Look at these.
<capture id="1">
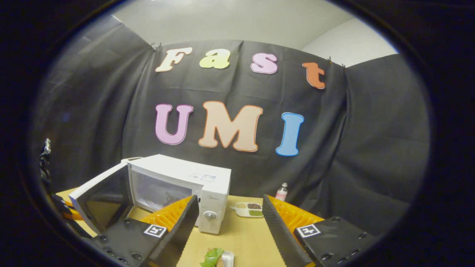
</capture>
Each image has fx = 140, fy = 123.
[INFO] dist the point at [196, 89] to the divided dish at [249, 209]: 93.1 cm
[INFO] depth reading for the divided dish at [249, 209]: 64.2 cm
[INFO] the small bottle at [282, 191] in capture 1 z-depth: 68.6 cm
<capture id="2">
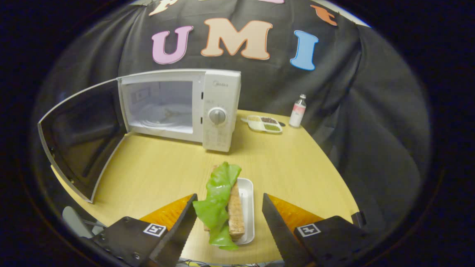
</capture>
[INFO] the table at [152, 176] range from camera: 28.1 cm
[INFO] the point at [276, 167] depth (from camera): 38.7 cm
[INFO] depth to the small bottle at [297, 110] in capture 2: 63.0 cm
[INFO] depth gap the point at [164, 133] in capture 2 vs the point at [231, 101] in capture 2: 9.6 cm
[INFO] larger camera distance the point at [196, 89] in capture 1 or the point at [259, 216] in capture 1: the point at [196, 89] in capture 1
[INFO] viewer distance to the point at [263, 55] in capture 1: 84.0 cm
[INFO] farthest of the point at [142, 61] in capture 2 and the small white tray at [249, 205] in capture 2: the point at [142, 61] in capture 2
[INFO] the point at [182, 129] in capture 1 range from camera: 83.9 cm
